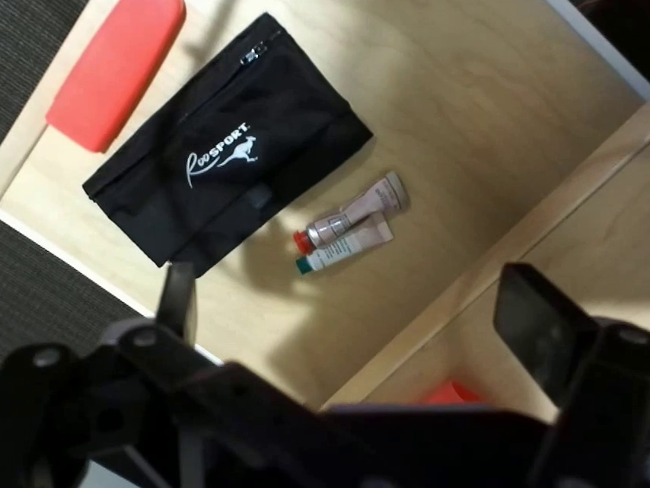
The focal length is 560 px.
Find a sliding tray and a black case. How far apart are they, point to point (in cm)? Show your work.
Sliding tray: pixel (463, 122), depth ~ 35.6 cm
Black case: pixel (242, 176), depth ~ 37.1 cm
Offset in the image plane ~ 14.4 cm
Depth offset = 37.1 - 35.6 = 1.5 cm
Total distance = sqrt(offset in the image plane**2 + depth offset**2) = sqrt(14.4**2 + 1.5**2) = 14.5 cm
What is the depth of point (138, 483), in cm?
136.7
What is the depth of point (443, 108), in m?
0.353
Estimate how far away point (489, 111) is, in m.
0.352
